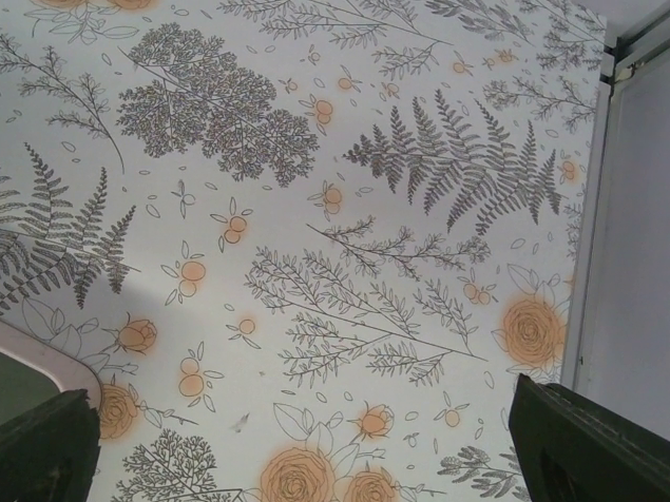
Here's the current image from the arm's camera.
### Tell me how far into the scene the surface at (639, 230) sits, measured from the camera.
Around 32.2cm.

### Give the depth of the surface at (330, 482) relative to the camera.
It's roughly 24.3cm from the lens.

### The surface at (274, 350) — depth?
Its depth is about 25.0cm.

### Work out whether the surface at (31, 149) or the surface at (571, 377) is the more distant one.
Looks like the surface at (571, 377).

